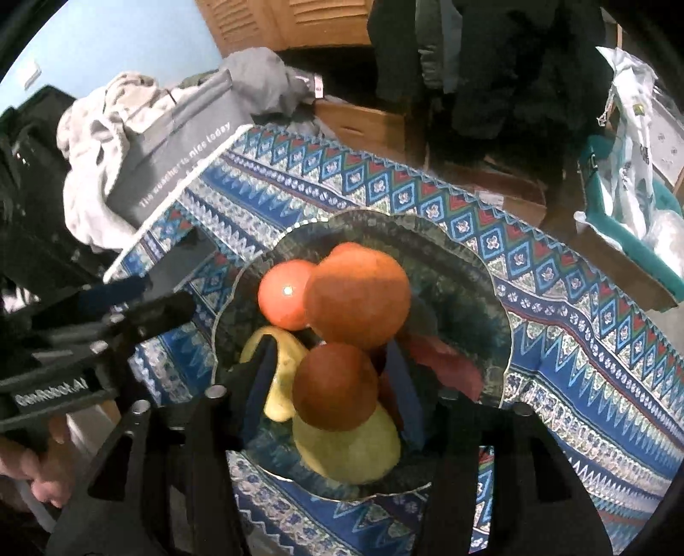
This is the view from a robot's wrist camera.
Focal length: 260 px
Q1. Taking depth into account, what's the distance between the small orange at pixel 336,385 and the bowl at pixel 470,273? In cm, please. Number only.
A1. 14.8

Q2. Taking depth into account, what's the distance between the large orange at pixel 359,299 and the yellow-green mango at pixel 346,448? In cm, please. Number only.
A2. 8.6

Q3. Taking depth into account, what's the distance between the point at 446,383 and the point at 558,272? In cm, please. Number only.
A3. 17.6

Q4. Taking depth into account, what's the distance between the point at 219,331 and the point at 412,287? In cm, please. Number only.
A4. 18.0

Q5. Taking depth into account, what's the distance between the point at 307,50 and the point at 313,453? In cm, please. Number only.
A5. 92.5

Q6. What distance separates the yellow-green mango at pixel 346,448 from the camera? In cm, please. Number only.
A6. 12.6

Q7. Depth of the bowl at pixel 470,273 from the viewer? In cm, please. Number only.
A7. 19.4

